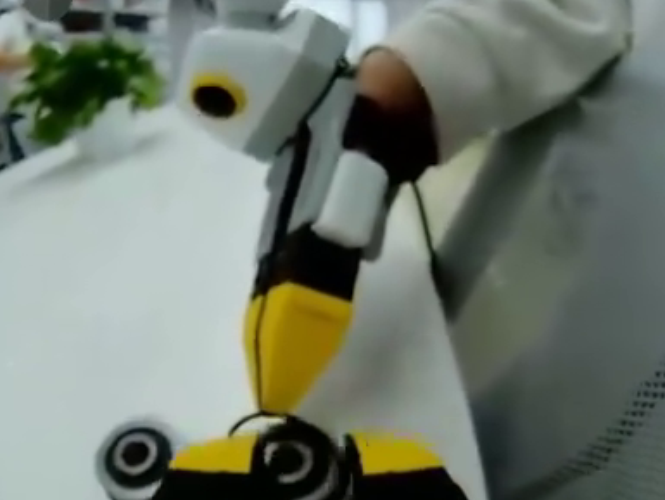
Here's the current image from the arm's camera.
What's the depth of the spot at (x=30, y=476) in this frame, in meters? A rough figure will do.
0.11 meters
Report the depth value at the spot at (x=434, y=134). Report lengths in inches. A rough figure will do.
8 inches
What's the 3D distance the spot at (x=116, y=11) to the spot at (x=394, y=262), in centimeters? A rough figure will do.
381 centimeters
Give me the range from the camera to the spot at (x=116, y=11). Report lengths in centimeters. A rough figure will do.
251 centimeters
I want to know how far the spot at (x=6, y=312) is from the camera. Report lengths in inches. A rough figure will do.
9 inches
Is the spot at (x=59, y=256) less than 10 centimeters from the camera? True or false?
false
